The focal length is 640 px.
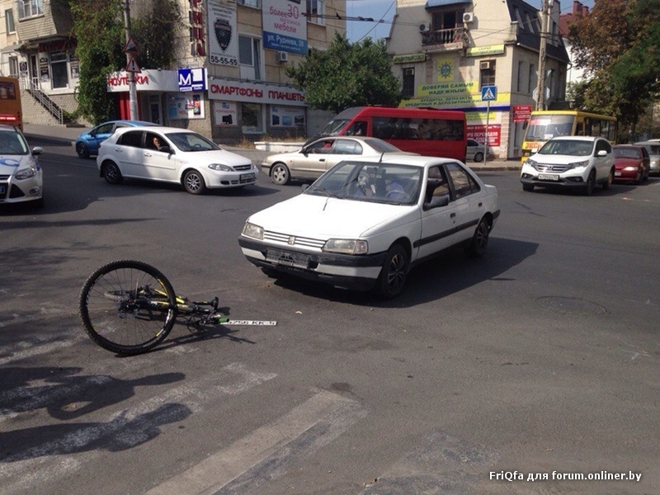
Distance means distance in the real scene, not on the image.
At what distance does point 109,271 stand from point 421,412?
9.74ft

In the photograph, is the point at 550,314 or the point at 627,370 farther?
the point at 550,314

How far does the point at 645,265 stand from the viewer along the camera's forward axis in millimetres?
9344

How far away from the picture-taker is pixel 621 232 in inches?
478

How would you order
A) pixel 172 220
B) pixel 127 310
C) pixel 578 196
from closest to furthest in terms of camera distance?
pixel 127 310 < pixel 172 220 < pixel 578 196

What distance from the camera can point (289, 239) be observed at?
6.98 metres

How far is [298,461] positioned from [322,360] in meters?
1.61

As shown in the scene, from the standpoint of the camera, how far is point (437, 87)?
4219cm

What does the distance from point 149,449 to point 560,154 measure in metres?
17.6

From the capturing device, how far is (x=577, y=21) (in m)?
43.8

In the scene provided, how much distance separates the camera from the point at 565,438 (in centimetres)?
412

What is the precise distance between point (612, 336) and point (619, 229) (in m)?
7.01

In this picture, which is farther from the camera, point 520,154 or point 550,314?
point 520,154

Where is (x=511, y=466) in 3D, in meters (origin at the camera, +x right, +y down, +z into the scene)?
(1.07, 1.29, 3.77)

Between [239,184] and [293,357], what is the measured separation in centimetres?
1007

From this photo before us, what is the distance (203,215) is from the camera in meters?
12.3

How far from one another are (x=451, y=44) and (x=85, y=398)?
39.7 m

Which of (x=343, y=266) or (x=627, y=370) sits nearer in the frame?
(x=627, y=370)

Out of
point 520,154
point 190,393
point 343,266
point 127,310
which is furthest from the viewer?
point 520,154

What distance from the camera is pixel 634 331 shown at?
20.8 ft

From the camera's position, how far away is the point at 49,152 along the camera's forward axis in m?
24.6

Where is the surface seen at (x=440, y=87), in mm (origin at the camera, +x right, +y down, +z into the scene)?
(7249, -10507, 42062)

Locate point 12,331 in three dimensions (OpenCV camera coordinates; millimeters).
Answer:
(-2947, 778, 5938)
